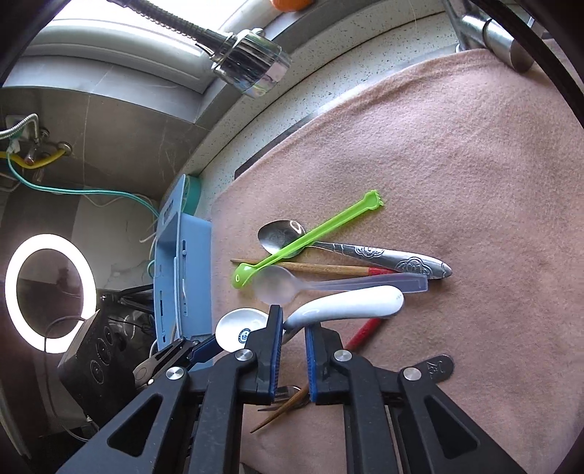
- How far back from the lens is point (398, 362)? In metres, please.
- 0.119 metres
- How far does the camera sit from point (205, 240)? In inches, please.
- 12.7 inches
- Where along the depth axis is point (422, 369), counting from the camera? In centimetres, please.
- 10.5 centimetres
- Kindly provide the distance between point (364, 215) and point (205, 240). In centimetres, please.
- 25.1 centimetres
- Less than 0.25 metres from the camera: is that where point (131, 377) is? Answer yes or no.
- yes
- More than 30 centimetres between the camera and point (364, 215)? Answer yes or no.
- no
